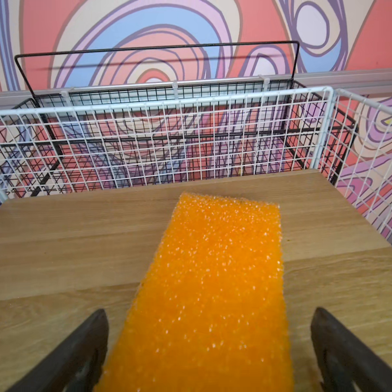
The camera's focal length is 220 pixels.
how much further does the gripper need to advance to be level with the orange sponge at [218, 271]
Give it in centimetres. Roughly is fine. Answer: 2
